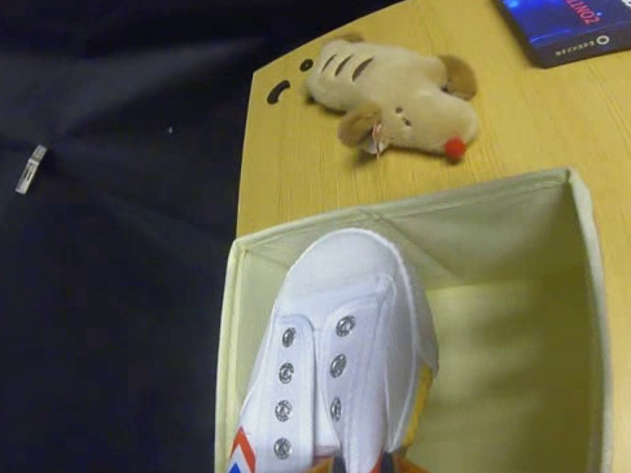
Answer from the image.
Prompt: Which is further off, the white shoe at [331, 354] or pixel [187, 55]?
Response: pixel [187, 55]

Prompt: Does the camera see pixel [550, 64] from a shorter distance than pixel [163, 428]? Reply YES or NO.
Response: YES

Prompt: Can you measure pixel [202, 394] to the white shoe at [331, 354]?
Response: roughly 74.9 cm

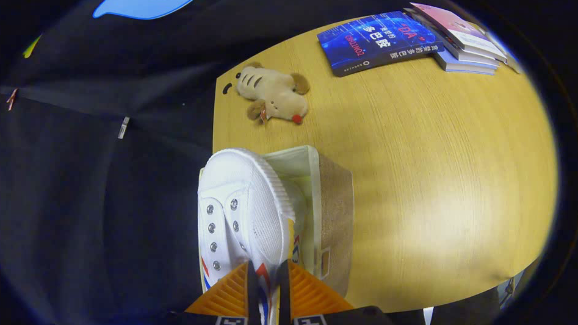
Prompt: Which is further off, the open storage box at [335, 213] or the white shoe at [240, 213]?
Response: the open storage box

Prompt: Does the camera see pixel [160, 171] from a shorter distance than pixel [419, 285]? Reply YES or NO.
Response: NO

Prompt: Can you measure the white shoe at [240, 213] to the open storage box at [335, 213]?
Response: roughly 12.8 cm

